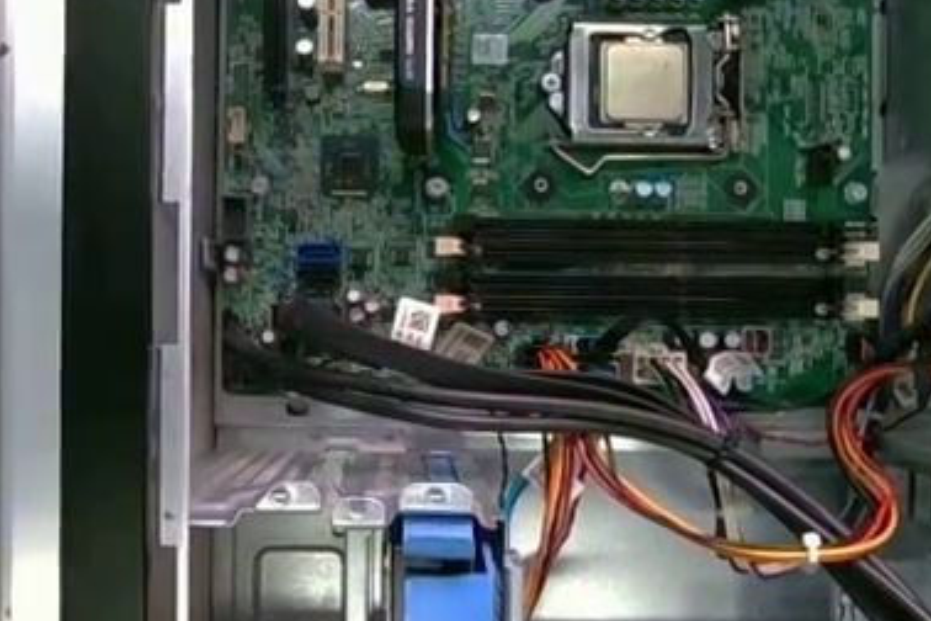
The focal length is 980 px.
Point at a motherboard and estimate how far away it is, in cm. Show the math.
Position in the image: (548, 8)
Edges: (225, 63), (872, 79)
Size in pixels = √((872 - 225)² + (79 - 63)²) = 647 px
True size ≈ 24.2 cm
Distance = focal length × true size / size in pixels = 980 × 24.2 / 647 = 36.7 cm
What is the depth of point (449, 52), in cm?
34.9
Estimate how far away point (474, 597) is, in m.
0.225
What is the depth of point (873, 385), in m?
0.344
